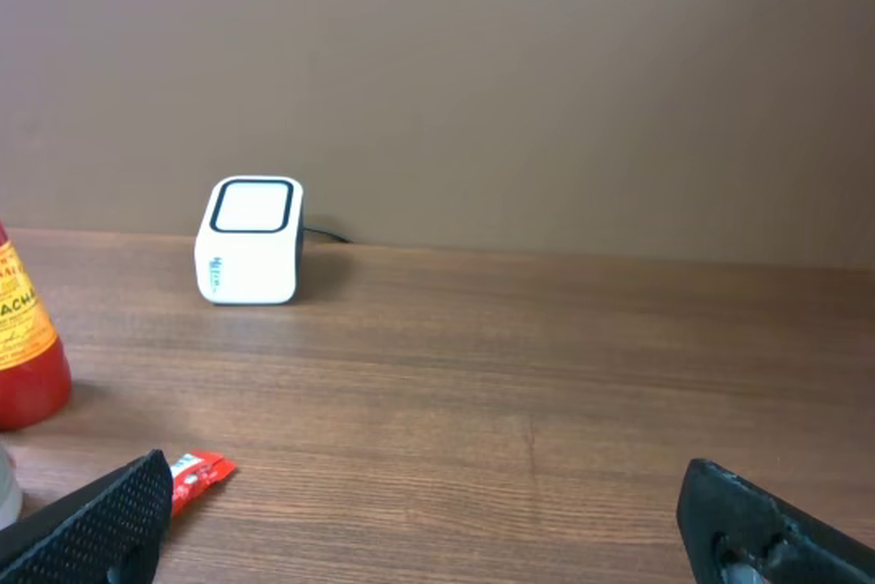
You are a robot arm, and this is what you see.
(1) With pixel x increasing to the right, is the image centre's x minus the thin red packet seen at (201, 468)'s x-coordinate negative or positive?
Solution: positive
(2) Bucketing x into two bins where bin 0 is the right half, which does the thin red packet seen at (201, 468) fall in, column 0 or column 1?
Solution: column 1
